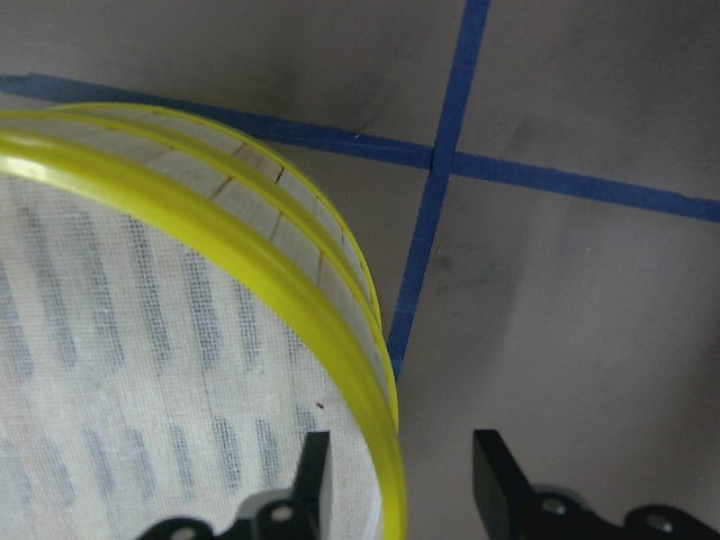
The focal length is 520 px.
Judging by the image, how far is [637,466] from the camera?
30.1 centimetres

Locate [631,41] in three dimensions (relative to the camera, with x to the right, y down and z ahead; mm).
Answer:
(113, -96, 220)

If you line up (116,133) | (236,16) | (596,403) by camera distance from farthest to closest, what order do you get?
(596,403) → (236,16) → (116,133)

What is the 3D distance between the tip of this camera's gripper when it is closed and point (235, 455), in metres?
0.057

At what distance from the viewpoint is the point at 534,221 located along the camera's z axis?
24.5cm

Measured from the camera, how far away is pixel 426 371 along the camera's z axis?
27.0 centimetres

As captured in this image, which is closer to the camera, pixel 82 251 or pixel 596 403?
pixel 82 251

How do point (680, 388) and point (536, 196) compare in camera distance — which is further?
point (680, 388)

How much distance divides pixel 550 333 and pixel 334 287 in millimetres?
167

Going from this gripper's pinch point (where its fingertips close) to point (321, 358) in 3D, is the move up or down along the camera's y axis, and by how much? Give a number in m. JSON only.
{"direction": "up", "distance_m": 0.039}

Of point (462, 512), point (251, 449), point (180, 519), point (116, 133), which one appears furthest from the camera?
point (462, 512)

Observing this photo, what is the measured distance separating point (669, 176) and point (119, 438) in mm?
254

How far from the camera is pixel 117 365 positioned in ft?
0.530

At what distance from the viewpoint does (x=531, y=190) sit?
240 millimetres

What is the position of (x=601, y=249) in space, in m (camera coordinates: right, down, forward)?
(0.114, -0.008, 0.253)

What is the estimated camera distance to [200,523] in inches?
4.25

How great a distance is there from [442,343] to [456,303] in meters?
0.023

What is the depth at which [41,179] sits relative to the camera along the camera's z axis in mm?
108

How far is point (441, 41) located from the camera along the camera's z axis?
0.707 ft

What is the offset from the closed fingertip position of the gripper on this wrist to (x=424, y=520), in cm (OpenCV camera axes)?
(2.3, 8.9, 14.5)

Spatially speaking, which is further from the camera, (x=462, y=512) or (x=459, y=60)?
(x=462, y=512)

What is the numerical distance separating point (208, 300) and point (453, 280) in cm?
13.3

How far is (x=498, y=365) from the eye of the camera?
0.890ft

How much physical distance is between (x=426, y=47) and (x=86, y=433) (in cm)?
19.3

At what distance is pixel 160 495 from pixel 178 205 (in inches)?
4.79

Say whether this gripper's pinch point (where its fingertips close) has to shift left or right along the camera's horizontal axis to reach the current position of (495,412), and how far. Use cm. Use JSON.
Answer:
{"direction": "right", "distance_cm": 5.9}

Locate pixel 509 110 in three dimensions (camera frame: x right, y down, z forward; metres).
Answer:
(0.062, -0.068, 0.227)
